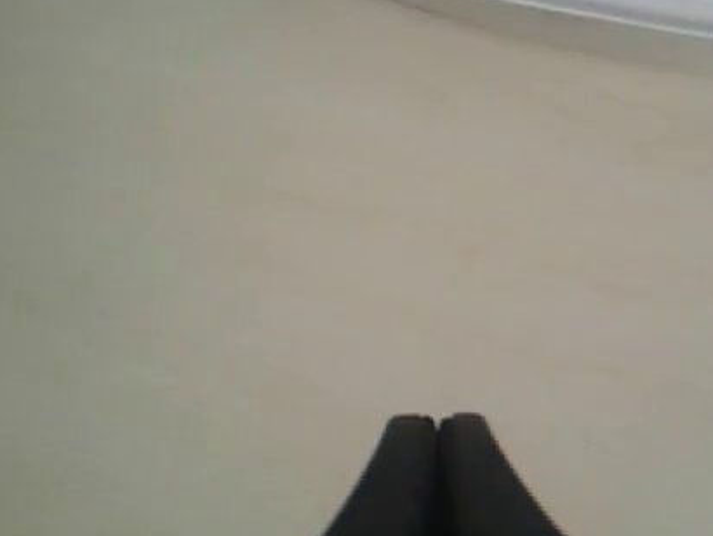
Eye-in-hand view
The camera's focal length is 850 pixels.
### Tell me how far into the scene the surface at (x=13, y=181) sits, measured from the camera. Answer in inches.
~15.2 in

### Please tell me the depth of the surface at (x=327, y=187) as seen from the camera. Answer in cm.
~32.8 cm

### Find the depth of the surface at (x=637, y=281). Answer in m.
~0.282 m

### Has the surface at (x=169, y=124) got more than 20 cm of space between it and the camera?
yes

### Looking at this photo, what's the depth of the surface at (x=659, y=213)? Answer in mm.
~279 mm

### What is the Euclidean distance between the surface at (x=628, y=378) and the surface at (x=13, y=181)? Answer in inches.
~10.6 in

